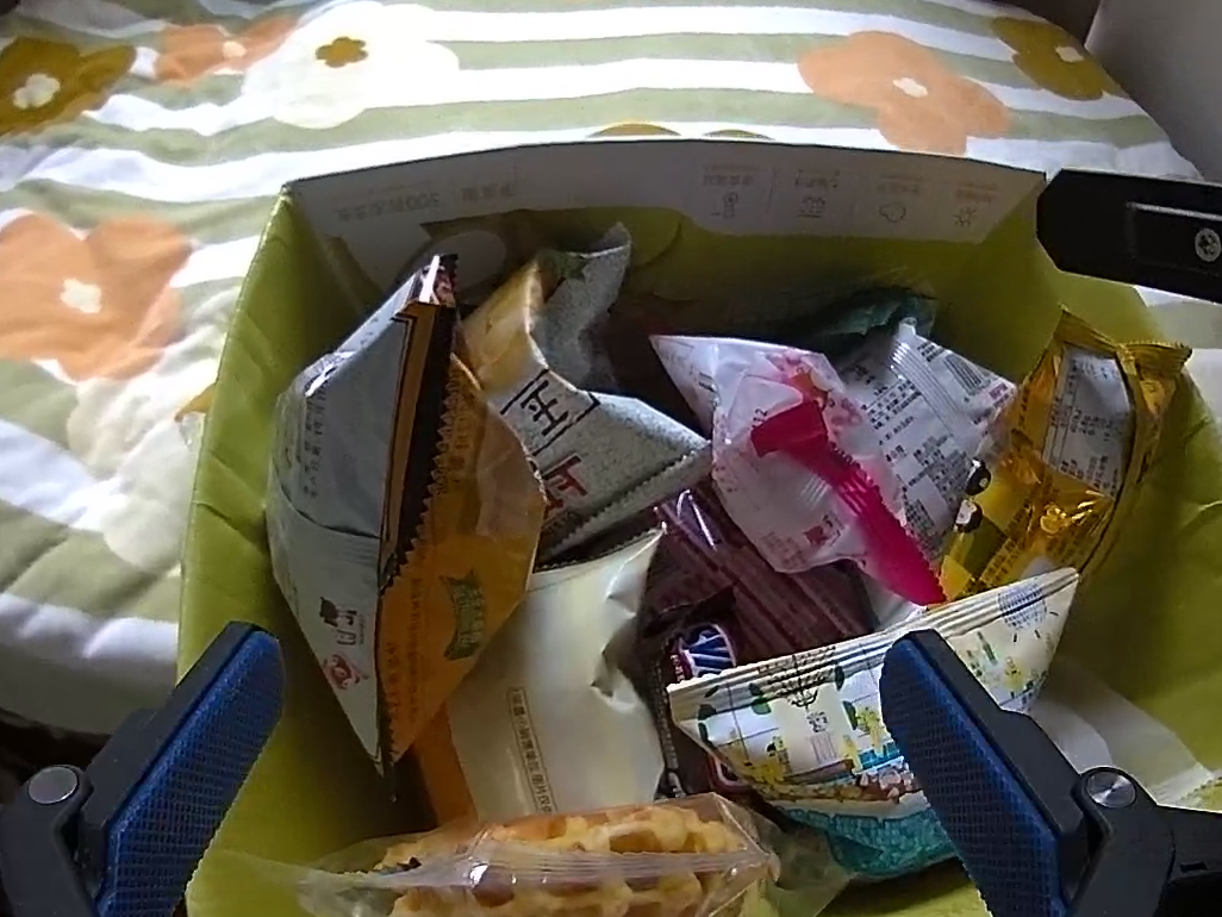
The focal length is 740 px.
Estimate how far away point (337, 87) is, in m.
0.79
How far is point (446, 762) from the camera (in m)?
0.18
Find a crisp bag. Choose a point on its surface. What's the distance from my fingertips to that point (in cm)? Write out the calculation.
Where the fingertips would meet: pixel (582, 624), depth ≈ 13.1 cm
Crisp bag: pixel (403, 490), depth ≈ 14.3 cm
Ahead = object depth − fingertip depth = 14.3 − 13.1 = 1.2 cm
Right of the fingertips ≈ -3.6 cm
Down from the fingertips ≈ -2.3 cm
Straight-line distance = √(ahead² + right² + down²) = √(1.2² + (-3.6)² + (-2.3)²) = 4.4 cm
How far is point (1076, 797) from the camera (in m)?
0.06
